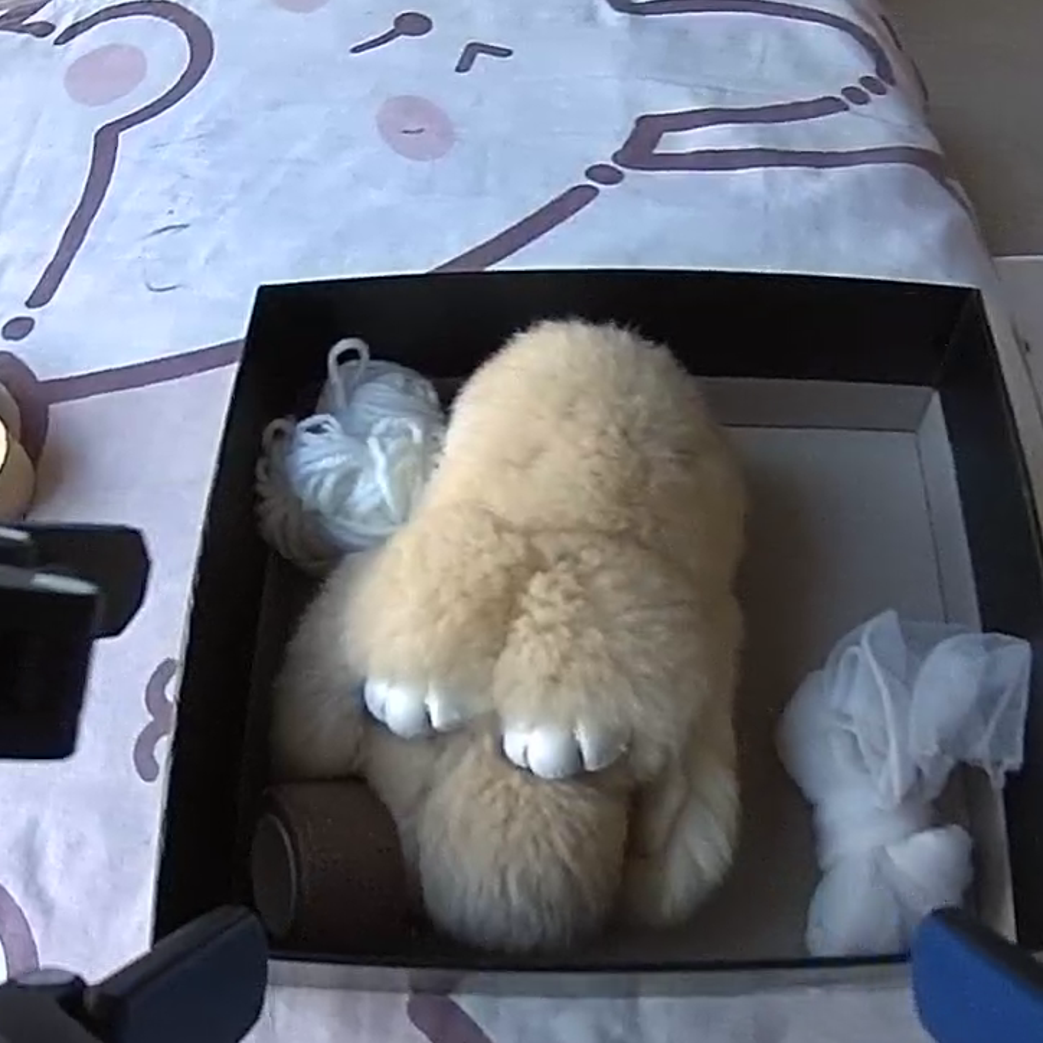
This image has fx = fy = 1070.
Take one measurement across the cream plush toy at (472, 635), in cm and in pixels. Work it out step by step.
True span ≈ 10.2 cm
Edges: (297, 633), (739, 639)
Span in pixels = √((739 - 297)² + (639 - 633)²) = 442 px
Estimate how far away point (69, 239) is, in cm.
33.6
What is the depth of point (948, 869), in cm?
22.9
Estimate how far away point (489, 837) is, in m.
0.220
